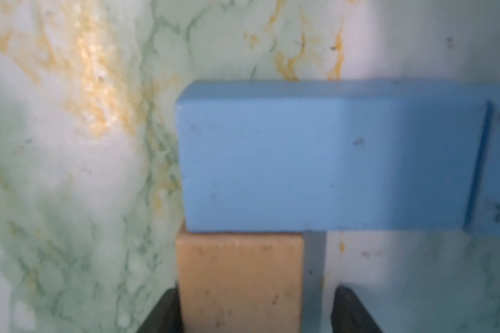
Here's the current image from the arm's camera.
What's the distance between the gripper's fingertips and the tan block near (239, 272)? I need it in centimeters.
2.7 cm
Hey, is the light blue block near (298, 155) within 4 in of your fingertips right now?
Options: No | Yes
Yes
